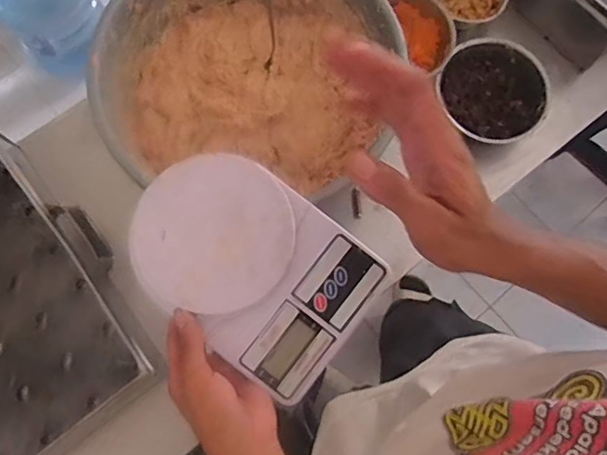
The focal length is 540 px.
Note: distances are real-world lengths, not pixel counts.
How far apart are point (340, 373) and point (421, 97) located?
1.23 meters

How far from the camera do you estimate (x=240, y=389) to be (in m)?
0.45

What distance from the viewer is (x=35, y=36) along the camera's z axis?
149.6 cm

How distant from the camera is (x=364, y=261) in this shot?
47.1cm

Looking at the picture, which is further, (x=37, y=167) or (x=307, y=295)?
(x=37, y=167)

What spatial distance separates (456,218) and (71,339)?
0.57 meters

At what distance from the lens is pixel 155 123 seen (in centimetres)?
70.8

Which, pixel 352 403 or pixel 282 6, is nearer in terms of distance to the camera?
pixel 352 403

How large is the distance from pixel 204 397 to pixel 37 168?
52.0cm

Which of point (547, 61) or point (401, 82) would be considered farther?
point (547, 61)

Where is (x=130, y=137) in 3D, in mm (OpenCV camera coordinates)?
(-228, -118, 703)

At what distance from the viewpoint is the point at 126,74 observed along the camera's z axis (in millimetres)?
703

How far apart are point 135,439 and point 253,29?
58.8 cm

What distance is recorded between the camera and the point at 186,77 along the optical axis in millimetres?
719

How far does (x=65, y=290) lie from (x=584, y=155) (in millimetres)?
1351

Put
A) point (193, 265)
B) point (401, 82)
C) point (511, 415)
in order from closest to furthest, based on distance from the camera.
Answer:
point (401, 82) → point (511, 415) → point (193, 265)

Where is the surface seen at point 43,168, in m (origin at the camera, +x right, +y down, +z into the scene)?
(-0.380, -0.086, 0.783)

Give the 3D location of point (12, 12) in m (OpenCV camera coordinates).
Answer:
(-0.781, -0.577, 1.435)

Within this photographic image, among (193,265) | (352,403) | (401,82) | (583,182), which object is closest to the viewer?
(401,82)

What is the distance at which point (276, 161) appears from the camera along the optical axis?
2.293 feet

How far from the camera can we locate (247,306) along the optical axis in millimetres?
458

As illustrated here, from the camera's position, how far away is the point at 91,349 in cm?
69.9

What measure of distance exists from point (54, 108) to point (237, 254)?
151.3 centimetres
